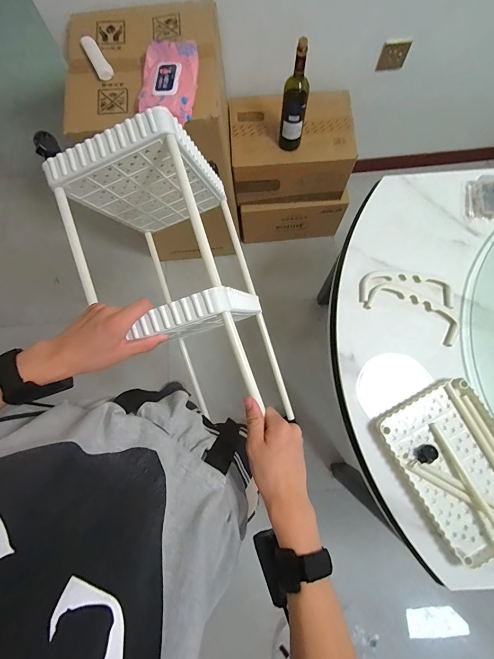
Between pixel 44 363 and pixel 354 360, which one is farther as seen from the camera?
pixel 354 360

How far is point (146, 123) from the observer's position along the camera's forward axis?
404mm

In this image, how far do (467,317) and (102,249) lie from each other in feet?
4.796

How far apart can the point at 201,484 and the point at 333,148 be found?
3.716 feet

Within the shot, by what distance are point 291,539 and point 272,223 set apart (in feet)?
4.224

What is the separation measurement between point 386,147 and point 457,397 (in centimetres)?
136.9

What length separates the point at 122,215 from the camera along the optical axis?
0.583 m

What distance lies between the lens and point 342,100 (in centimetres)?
114.4

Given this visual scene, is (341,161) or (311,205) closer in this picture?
(341,161)

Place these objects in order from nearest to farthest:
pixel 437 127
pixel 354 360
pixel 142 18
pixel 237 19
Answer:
pixel 354 360
pixel 142 18
pixel 237 19
pixel 437 127

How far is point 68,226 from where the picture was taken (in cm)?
46.0

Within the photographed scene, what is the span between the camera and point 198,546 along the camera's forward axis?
303 mm

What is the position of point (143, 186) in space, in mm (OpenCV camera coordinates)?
(-162, -225, 515)

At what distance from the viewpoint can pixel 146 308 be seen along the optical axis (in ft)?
1.336

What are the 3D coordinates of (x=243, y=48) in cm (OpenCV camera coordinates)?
(-1.2, -98.0, 114.7)

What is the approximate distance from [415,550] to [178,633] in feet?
1.840

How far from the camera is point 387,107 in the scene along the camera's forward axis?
1.404 meters

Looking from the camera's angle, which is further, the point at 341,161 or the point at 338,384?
the point at 341,161

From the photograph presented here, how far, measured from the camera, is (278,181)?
117.6cm

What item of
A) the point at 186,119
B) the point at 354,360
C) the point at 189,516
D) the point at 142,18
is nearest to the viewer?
the point at 189,516

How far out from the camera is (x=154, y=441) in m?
0.371

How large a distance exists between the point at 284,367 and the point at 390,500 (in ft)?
3.028

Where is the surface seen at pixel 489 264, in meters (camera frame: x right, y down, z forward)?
(0.530, -0.141, 0.715)
